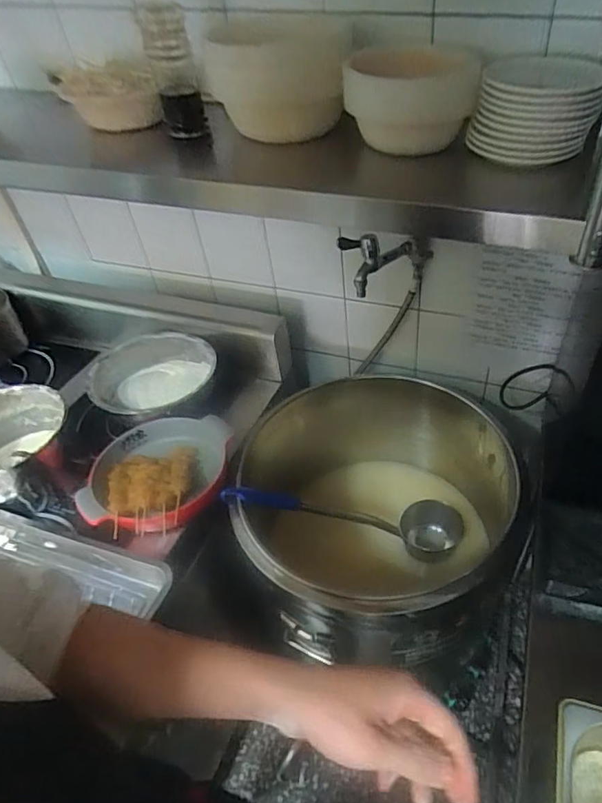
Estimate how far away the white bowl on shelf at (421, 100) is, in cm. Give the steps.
Endpoints: (343, 99), (477, 99)
Actual span ≈ 16.7 cm
Span in the image = 477 − 343 = 134 px
Focal length ≈ 510 px
Depth = focal length × actual span ÷ span in the image = 510 × 16.7 ÷ 134 = 63.6 cm
